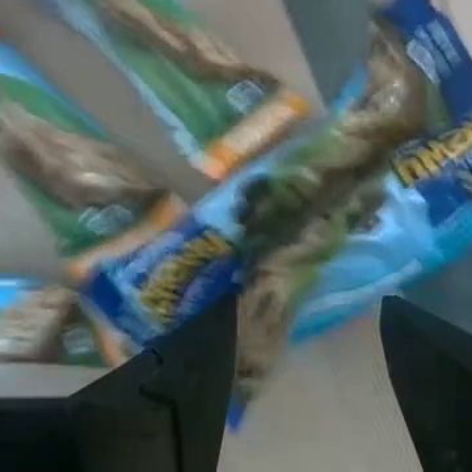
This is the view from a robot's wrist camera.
depth at the overlapping blue bars at [451, 172] - 4.3 in
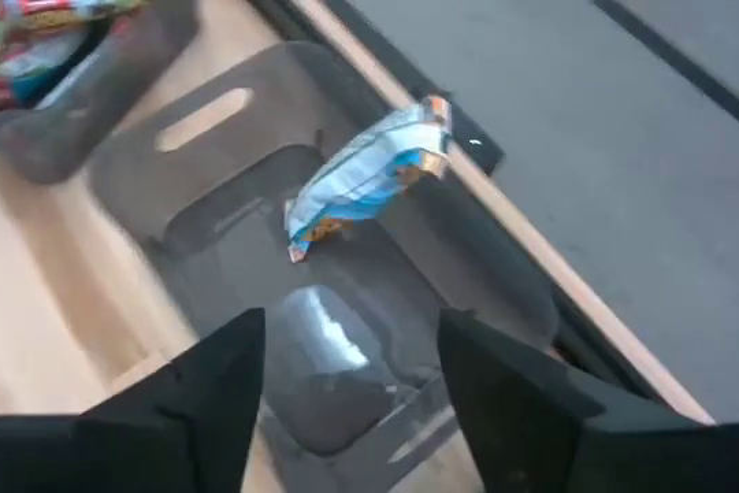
depth at the bar at [371, 173] - 8.3 in
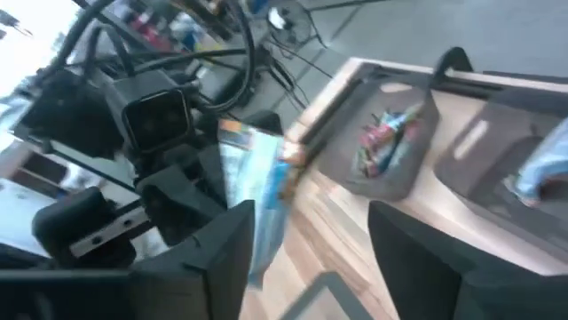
depth at the grey bin at [390, 169] - 17.4 in
